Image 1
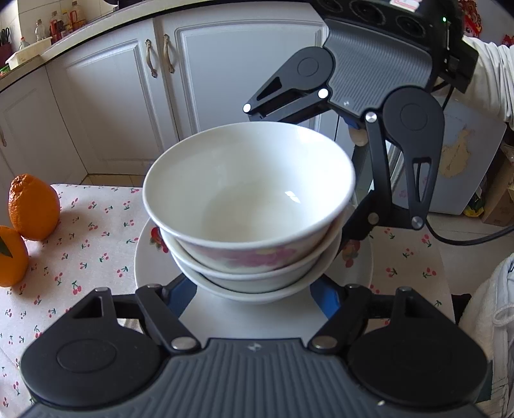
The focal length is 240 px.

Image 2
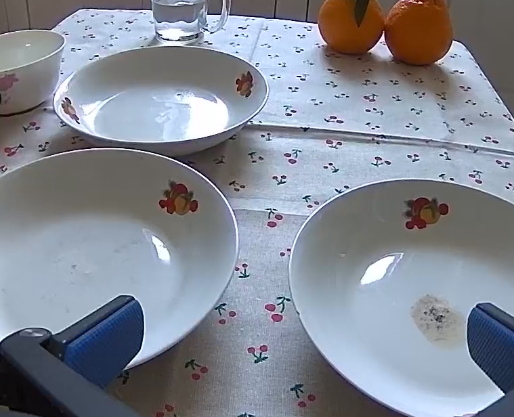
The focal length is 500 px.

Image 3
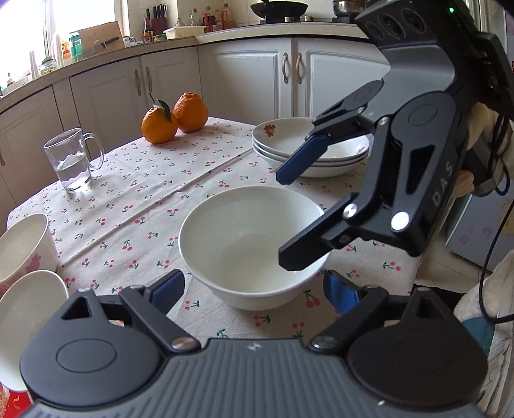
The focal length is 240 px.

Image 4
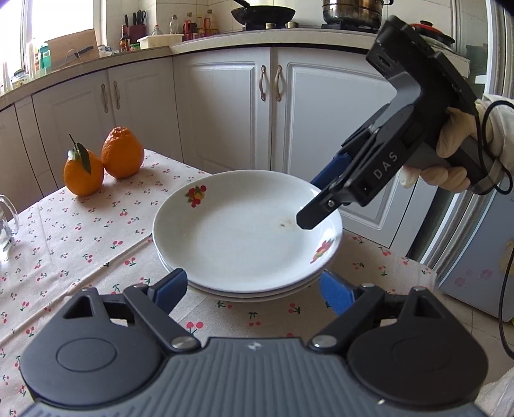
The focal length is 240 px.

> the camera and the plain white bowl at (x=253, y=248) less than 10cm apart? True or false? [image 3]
false
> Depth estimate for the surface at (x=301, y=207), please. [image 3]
Relative to the camera, the surface at (x=301, y=207) sits at a depth of 18.8cm.
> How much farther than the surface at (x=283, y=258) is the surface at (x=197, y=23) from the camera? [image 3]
The surface at (x=197, y=23) sits deeper in the scene than the surface at (x=283, y=258), by 104.6cm.
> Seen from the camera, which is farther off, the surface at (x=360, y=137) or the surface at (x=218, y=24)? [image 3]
Of the surface at (x=360, y=137) and the surface at (x=218, y=24), the one farther from the camera is the surface at (x=218, y=24).
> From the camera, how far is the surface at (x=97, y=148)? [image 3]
The surface at (x=97, y=148) appears at a camera distance of 94.6cm.
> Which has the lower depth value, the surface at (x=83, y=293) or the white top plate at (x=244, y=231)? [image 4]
Between the surface at (x=83, y=293) and the white top plate at (x=244, y=231), the lens is nearest to the surface at (x=83, y=293).
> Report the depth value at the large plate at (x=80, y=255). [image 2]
The distance from the camera to the large plate at (x=80, y=255) is 29.3cm.
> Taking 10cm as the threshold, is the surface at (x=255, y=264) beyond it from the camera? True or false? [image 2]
true
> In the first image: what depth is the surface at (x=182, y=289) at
The estimated depth of the surface at (x=182, y=289) from the camera is 11.0cm.
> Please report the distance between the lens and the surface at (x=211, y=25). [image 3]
The range from the camera to the surface at (x=211, y=25) is 122.2cm.
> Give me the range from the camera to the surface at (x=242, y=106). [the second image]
The depth of the surface at (x=242, y=106) is 43.1cm.
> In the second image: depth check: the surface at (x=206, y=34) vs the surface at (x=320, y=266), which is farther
Seen from the camera, of the surface at (x=206, y=34) and the surface at (x=320, y=266) the further one is the surface at (x=206, y=34).
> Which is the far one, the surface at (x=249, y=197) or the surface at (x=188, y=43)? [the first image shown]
Between the surface at (x=249, y=197) and the surface at (x=188, y=43), the object deeper in the scene is the surface at (x=188, y=43).
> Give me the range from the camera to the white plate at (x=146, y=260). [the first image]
The distance from the camera to the white plate at (x=146, y=260) is 16.9cm.
